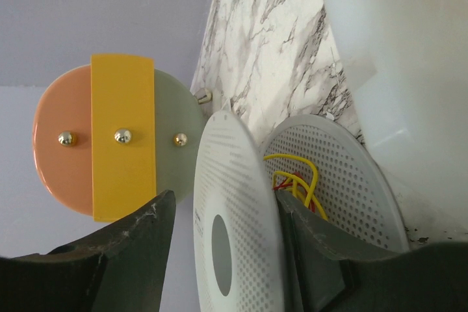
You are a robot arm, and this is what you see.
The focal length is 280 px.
Would the gripper have to move left or right to meet the grey perforated spool at 353,193?
right
My fingers vs the white disc at 240,255: how far apart, left to right in centimetres? Count right as positive.
0.7
I need the approach-axis distance from the fingertips to the grey perforated spool at 353,193. Report lengths in centimetres.
0.9
The white disc at 240,255 — depth in centimetres?
15.2
